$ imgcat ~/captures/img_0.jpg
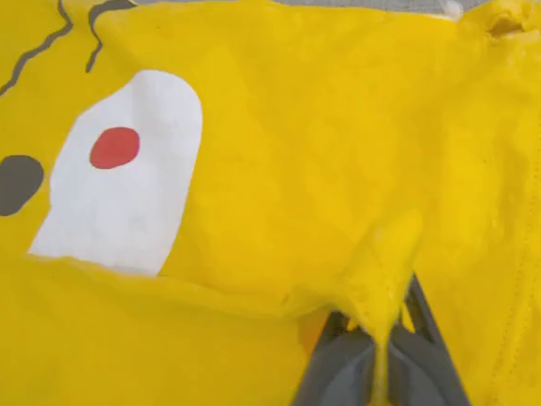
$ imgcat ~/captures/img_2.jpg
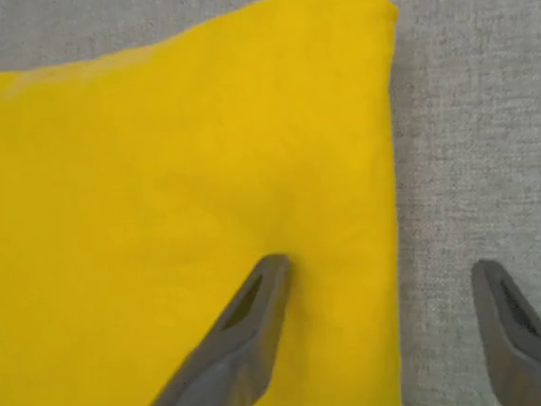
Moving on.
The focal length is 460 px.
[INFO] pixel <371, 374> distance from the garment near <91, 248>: 8.7 centimetres
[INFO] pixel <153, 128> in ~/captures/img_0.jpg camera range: 20.6 centimetres
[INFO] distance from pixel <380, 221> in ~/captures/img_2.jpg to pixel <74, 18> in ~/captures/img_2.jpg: 14.6 centimetres
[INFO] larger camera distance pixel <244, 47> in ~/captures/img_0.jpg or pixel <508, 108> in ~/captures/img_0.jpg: pixel <244, 47> in ~/captures/img_0.jpg
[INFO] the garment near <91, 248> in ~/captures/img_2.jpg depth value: 14.3 centimetres
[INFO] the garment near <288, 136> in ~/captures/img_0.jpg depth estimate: 18.2 centimetres
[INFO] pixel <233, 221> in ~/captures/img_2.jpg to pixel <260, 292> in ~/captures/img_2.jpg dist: 2.7 centimetres
